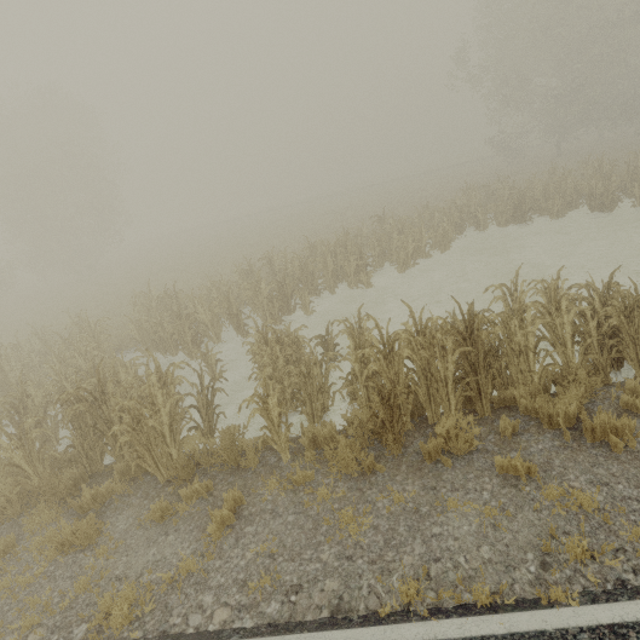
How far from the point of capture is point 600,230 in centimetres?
1526

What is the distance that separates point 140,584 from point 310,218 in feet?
107

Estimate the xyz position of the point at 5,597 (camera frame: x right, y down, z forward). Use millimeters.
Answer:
(-4196, 3702, 5289)

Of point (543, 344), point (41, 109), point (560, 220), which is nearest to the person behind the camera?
point (543, 344)

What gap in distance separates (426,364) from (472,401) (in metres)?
1.00

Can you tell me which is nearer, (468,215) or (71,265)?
(468,215)

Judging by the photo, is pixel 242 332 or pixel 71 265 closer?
pixel 242 332

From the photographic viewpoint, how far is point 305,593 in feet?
14.0

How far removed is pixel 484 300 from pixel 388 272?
5175 mm

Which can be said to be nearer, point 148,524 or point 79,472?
point 148,524

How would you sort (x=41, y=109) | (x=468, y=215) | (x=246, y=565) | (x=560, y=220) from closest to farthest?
1. (x=246, y=565)
2. (x=560, y=220)
3. (x=468, y=215)
4. (x=41, y=109)

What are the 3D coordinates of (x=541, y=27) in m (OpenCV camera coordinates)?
(13.54, -17.87, 23.28)

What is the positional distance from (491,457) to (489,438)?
396mm

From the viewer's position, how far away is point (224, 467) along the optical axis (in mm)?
6343

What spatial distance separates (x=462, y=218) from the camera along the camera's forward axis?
692 inches

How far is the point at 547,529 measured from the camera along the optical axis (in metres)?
4.20

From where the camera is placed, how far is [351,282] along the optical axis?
1480cm

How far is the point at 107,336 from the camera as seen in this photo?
12382 mm

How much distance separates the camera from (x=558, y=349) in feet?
21.3

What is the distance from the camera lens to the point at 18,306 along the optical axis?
27.8 m
